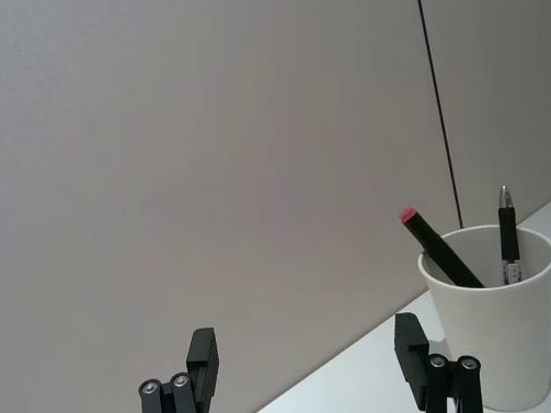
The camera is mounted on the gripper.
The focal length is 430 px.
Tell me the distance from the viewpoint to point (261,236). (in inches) about 14.3 inches
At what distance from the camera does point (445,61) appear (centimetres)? about 45.1 centimetres
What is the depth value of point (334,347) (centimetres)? about 41.2 centimetres
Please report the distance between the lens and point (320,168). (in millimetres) about 387 millimetres
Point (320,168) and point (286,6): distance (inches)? about 5.5 inches
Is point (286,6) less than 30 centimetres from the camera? no
